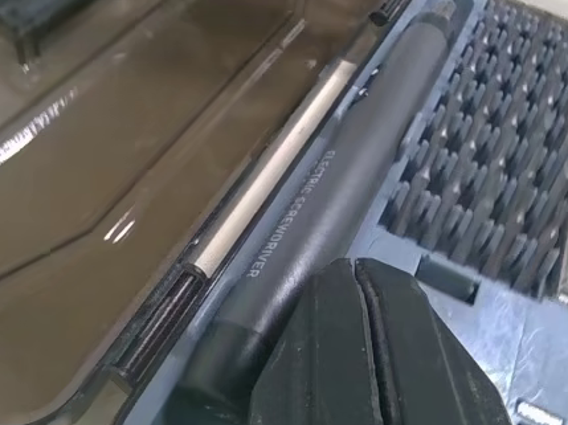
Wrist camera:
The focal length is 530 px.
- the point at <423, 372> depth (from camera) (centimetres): 6.1
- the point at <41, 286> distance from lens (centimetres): 11.8
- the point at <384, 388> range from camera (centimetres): 6.0
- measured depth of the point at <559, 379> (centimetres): 10.4
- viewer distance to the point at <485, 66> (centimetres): 15.8
